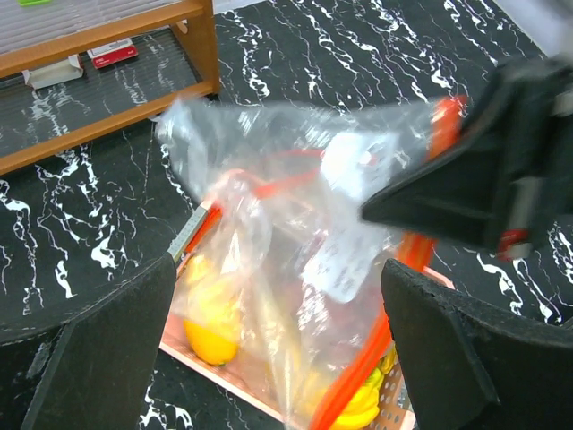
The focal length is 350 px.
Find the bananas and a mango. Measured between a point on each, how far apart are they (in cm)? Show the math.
Bananas: at (369, 408), depth ≈ 35.5 cm
Mango: at (209, 337), depth ≈ 36.1 cm
Offset in the image plane ≈ 17.9 cm
Depth offset = 36.1 - 35.5 = 0.6 cm
Distance = √(offset in the image plane² + depth offset²) = √(17.9² + 0.6²) = 17.9 cm
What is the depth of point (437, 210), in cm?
20.6
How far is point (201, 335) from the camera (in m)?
0.361
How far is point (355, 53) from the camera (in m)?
0.616
